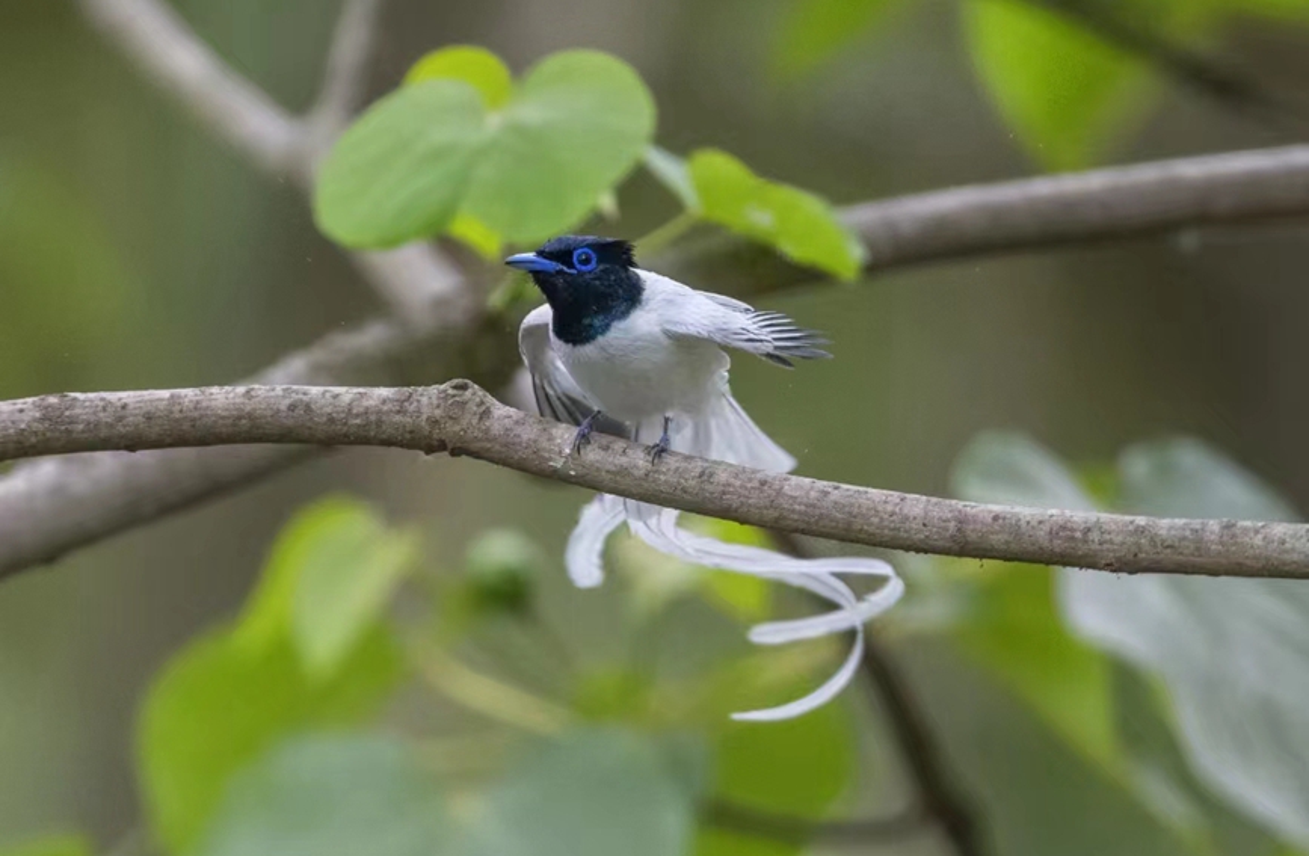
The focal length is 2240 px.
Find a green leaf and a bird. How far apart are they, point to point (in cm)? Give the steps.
Green leaf: at (486, 151), depth ≈ 73.4 cm
Bird: at (681, 408), depth ≈ 68.6 cm
Difference in the image plane ≈ 10.5 cm
Depth difference = 73.4 − 68.6 = 4.8 cm
Straight-line distance = √(difference in the image plane² + depth difference²) = √(10.5² + 4.8²) = 11.5 cm
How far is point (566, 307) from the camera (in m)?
0.690
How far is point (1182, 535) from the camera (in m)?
0.567
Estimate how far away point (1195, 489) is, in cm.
97.6
